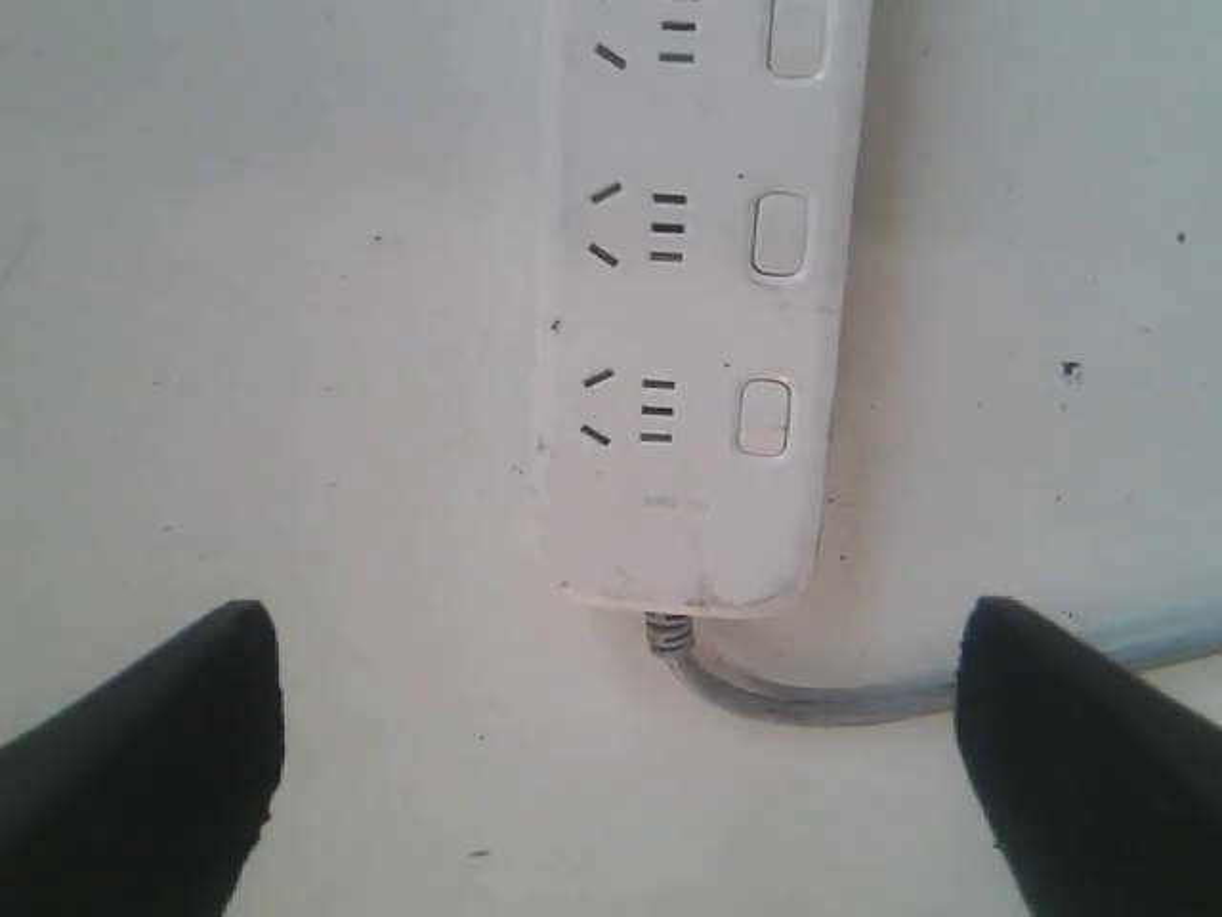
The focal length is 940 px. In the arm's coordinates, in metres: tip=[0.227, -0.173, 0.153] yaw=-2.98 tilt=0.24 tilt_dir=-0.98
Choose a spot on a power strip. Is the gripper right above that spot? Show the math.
Power strip: pixel (707, 128)
Spot straight below the gripper: (659, 492)
Offset right in the image ≈ 0.010 m
Offset up in the image ≈ 0.081 m
Image right, in the arm's axes = (cos(yaw), sin(yaw)) = (cos(-2.98), sin(-2.98)) = (-0.987, -0.161)
Image up, in the arm's axes = (-sin(yaw), cos(yaw)) = (0.161, -0.987)
Move = offset right × image right + offset up × image up = 0.010 × (-0.987, -0.161) + 0.081 × (0.161, -0.987) = (0.003, -0.082) m
Target = tip + move = (0.227, -0.173) + (0.003, -0.082) = (0.230, -0.255) m
Length of the move = √(0.003² + (-0.082)²) = 0.082 m
Lined up (within 0.02 m)? 0.082 ≥ 0.02, so no
